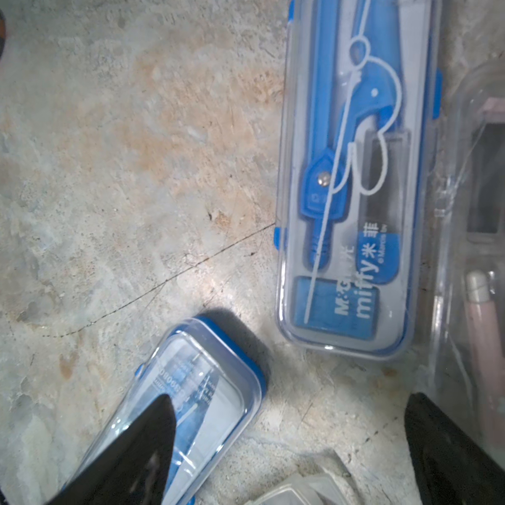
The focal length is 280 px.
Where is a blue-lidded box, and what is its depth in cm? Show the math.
Pixel: (360, 91)
Endpoints: (279, 171), (424, 180)
Size in pixels = √((424 - 279)² + (180 - 171)²) = 145 px
Real size ≈ 5.7 cm
Depth = focal length × real size / size in pixels = 280 × 5.7 / 145 = 11.0 cm
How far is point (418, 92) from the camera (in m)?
0.10
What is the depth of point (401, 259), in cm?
10.3
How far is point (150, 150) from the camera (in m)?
0.14
